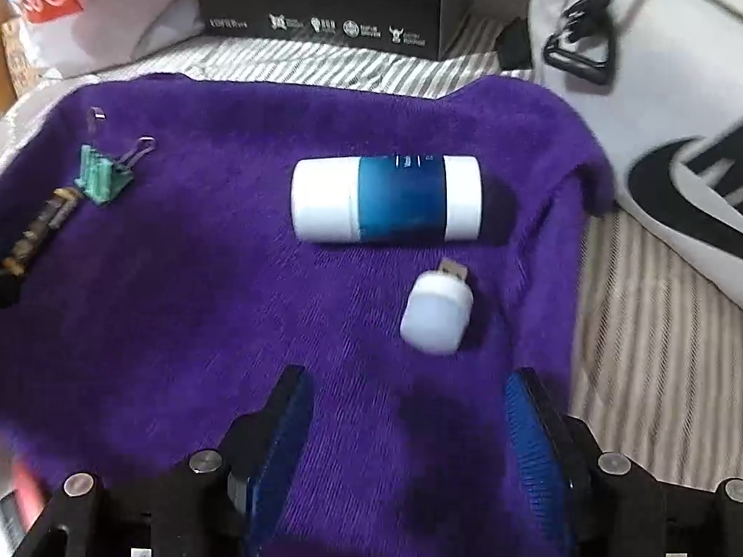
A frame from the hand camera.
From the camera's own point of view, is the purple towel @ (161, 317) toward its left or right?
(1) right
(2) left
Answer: (2) left
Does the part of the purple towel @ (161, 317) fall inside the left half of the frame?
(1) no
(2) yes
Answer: (2) yes
